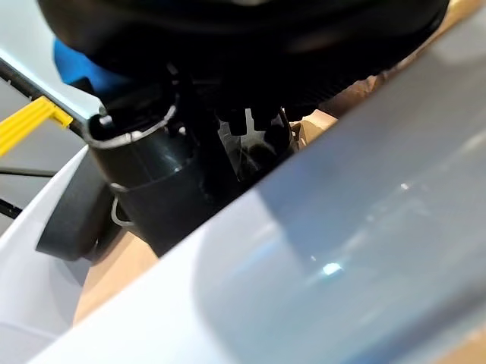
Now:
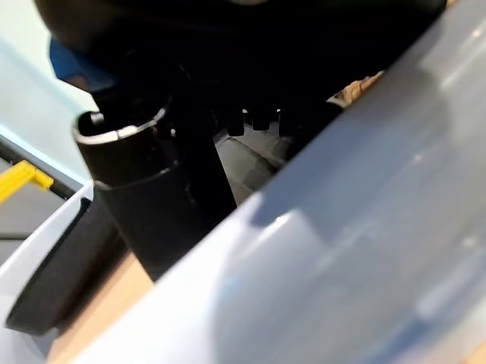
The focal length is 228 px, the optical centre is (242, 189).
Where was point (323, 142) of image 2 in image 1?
moved
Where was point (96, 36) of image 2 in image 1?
on the gripper
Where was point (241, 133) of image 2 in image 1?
on the gripper
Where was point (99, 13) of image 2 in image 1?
on the gripper
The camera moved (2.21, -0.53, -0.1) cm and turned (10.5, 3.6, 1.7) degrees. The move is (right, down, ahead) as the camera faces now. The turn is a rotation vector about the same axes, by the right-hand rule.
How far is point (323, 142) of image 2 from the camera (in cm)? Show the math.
Same point in image 1: it moved, so can't triangulate
Estimated depth ≈ 5.1 cm
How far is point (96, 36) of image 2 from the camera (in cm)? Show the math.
Same point in image 1: it moves with the camera, so can't triangulate
Estimated depth ≈ 4.5 cm
